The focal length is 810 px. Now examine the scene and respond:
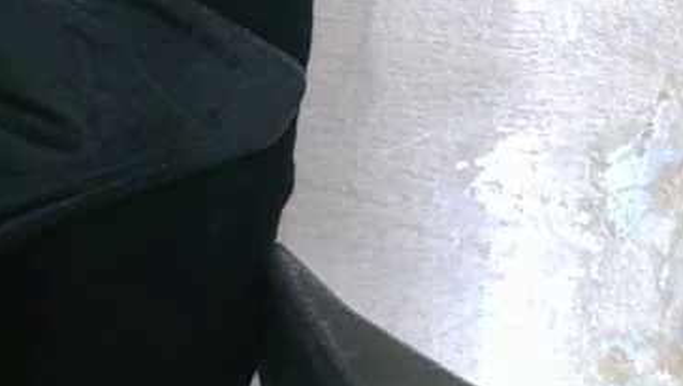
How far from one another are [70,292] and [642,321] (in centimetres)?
11.6

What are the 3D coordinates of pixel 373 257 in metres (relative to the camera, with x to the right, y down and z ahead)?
(0.005, 0.012, 0.167)

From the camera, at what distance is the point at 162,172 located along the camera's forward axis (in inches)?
4.30

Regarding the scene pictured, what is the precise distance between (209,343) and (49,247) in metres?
0.029

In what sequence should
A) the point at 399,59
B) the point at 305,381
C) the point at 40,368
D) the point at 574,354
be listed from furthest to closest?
1. the point at 574,354
2. the point at 399,59
3. the point at 40,368
4. the point at 305,381

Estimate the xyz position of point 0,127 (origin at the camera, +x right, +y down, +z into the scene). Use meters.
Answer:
(-0.041, -0.008, 0.093)

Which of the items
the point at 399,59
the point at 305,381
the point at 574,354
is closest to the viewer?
the point at 305,381

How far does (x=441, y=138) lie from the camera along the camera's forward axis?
16.2 centimetres

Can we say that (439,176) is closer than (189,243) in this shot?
No

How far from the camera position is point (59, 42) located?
93 millimetres

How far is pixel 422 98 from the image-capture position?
15.9 centimetres

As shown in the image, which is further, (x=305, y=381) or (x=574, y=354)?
(x=574, y=354)

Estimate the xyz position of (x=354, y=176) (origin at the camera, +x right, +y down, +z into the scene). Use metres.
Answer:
(0.002, -0.003, 0.162)

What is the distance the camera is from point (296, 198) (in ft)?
0.532

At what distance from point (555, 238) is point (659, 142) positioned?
2.6 centimetres

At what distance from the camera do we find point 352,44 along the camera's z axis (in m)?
0.155

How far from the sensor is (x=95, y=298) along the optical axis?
4.51 inches

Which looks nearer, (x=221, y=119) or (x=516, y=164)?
(x=221, y=119)

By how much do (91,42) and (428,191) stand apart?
85 mm

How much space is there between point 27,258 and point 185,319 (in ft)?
0.083

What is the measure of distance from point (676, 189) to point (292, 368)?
99mm

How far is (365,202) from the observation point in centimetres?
16.4

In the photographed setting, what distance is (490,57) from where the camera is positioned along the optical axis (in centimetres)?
15.8
